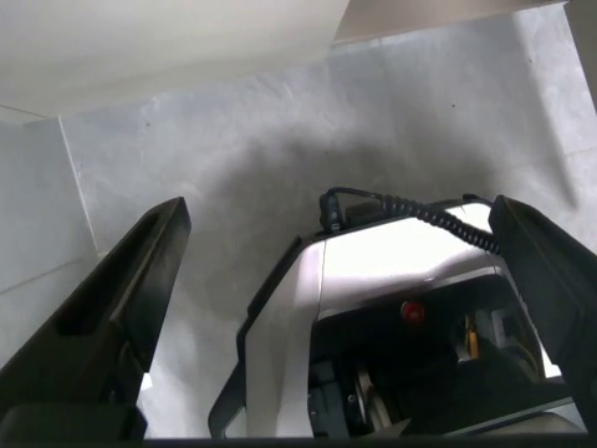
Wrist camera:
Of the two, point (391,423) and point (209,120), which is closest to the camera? Point (391,423).
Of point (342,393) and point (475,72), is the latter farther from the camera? Yes.
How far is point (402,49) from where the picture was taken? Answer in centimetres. 67 cm.
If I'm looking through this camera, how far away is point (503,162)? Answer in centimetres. 71 cm.
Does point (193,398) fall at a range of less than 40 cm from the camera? No.
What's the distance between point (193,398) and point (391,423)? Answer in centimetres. 48 cm.
